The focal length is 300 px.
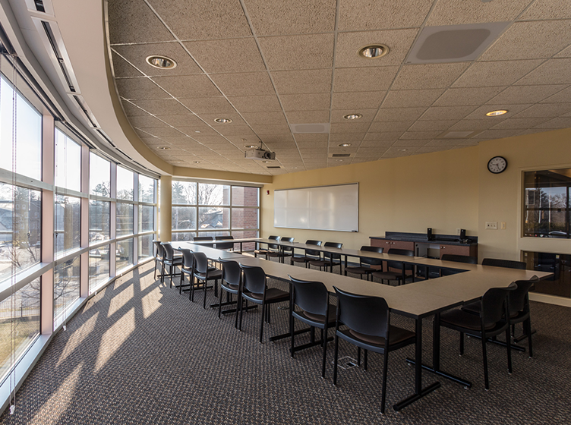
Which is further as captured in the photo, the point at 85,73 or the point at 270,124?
the point at 270,124

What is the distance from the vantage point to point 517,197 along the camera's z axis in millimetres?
5516

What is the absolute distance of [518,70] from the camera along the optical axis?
304cm

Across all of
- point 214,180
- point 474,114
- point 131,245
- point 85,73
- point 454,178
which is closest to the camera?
point 85,73

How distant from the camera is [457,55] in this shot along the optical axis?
2.77m

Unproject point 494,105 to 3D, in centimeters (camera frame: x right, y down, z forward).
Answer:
(281, -144, 399)

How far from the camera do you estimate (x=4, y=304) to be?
2.50m

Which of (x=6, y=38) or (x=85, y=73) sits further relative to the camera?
(x=85, y=73)

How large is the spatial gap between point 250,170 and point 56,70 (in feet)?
24.6

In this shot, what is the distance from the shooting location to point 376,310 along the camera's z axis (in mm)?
2328

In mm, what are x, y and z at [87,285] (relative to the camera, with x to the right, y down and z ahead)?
(-3426, 1269, 5148)

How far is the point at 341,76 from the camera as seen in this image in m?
3.16

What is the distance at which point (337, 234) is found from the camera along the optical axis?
962 cm

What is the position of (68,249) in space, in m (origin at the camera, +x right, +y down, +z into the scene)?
(-3.23, 0.55, 4.43)

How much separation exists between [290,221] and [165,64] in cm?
855

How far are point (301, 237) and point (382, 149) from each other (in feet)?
16.2

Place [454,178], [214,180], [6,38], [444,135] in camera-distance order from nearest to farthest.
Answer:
[6,38], [444,135], [454,178], [214,180]

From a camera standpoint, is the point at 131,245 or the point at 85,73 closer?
the point at 85,73

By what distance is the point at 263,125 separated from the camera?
4992 mm

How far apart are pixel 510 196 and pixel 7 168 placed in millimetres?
7241

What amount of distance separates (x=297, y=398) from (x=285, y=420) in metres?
0.27

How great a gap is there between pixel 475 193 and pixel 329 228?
4409mm

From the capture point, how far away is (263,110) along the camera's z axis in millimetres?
4262
